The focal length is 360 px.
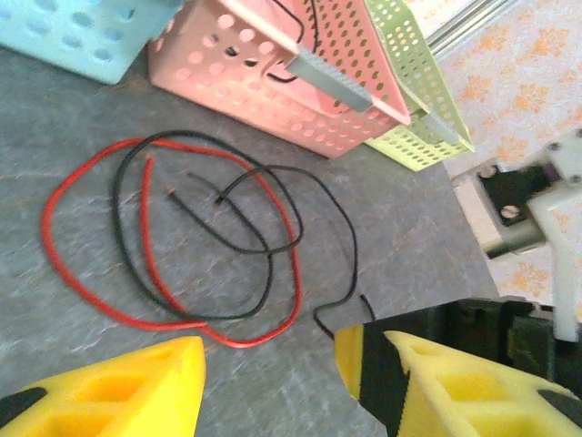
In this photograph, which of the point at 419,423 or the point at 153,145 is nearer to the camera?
the point at 419,423

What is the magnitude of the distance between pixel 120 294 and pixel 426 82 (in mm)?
524

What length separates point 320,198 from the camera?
318 mm

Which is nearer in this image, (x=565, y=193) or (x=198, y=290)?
(x=565, y=193)

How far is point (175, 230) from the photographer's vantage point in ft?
0.664

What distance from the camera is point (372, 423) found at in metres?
0.246

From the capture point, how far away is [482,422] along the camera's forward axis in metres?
0.057

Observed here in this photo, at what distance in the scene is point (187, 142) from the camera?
23.7 cm

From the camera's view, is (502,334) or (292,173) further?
(292,173)

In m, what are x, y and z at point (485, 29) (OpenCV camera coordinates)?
(0.378, -0.361, 0.674)

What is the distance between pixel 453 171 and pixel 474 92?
0.155 metres

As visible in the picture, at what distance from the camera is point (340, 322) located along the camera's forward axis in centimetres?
26.8

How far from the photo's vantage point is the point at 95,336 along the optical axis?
153mm

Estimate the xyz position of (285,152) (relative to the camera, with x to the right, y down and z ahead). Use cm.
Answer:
(-0.1, -5.8, 30.9)

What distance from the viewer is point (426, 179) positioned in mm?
538

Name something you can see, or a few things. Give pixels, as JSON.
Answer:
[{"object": "thin red cable", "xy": [238, 343]}]

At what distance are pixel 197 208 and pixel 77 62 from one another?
0.330 ft

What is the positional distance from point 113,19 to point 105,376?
6.57 inches
